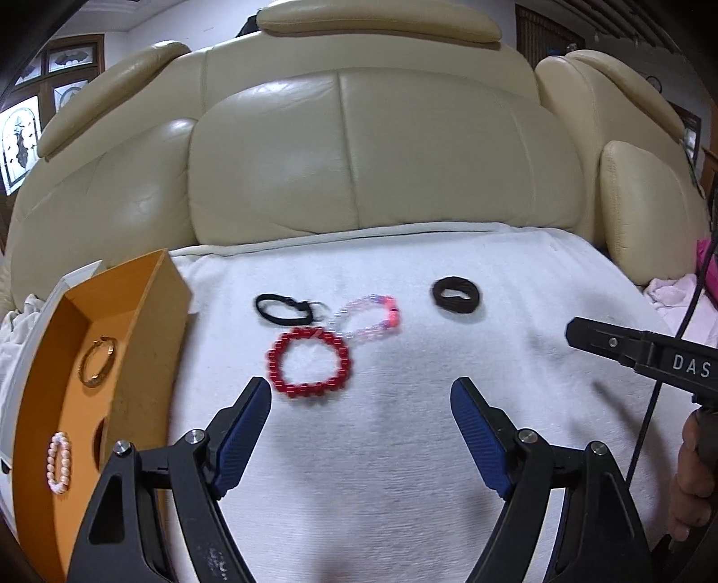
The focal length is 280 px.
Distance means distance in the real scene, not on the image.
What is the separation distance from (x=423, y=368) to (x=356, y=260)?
0.484 ft

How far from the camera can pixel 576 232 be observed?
421mm

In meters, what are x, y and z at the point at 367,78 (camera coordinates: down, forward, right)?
(-0.326, 0.291, 0.011)

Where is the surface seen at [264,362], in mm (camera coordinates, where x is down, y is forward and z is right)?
(41, 198, -72)

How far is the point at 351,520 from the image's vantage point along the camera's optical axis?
0.394 feet

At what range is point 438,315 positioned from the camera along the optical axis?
22.6 centimetres

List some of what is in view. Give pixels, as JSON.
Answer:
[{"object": "red bead bracelet", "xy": [309, 362]}]

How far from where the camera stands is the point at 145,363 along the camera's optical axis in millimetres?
150

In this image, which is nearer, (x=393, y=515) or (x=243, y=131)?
(x=393, y=515)

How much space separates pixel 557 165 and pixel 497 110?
14.4cm

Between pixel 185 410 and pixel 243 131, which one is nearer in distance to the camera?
pixel 185 410

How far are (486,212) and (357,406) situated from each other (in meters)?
0.314

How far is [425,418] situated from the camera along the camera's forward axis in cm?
16.2

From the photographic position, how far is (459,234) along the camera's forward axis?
12.93 inches

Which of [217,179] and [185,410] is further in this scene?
[217,179]

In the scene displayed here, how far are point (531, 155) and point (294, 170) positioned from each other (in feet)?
1.172

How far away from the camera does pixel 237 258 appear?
31.6 cm

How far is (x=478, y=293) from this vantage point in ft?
0.760
